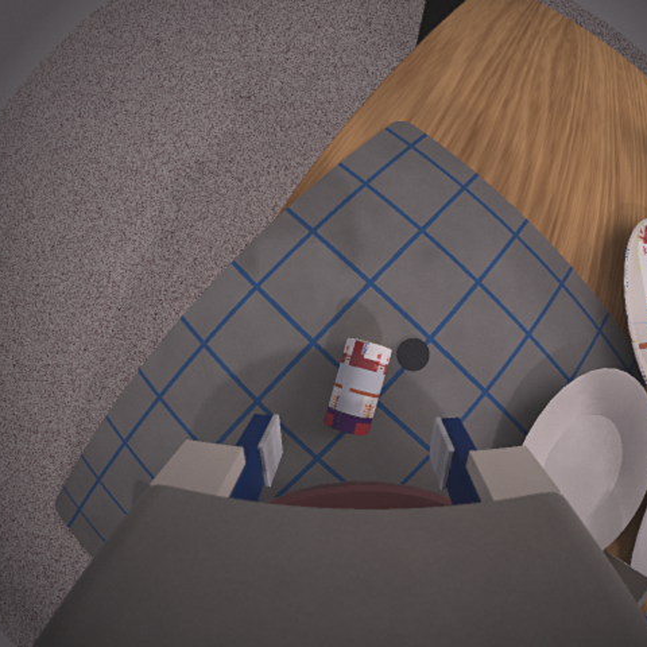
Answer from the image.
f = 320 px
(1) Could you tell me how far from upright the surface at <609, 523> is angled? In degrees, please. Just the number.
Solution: 68
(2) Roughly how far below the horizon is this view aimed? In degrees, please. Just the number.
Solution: 82
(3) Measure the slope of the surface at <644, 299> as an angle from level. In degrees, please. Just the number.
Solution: 0
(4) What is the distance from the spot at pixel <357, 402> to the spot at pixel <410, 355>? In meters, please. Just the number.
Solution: 0.048
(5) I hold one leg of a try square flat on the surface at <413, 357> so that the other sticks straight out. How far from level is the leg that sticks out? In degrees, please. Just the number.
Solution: 90
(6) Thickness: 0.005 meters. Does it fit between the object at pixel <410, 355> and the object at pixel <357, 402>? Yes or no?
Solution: yes
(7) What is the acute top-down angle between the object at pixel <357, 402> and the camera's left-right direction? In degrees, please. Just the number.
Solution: 73
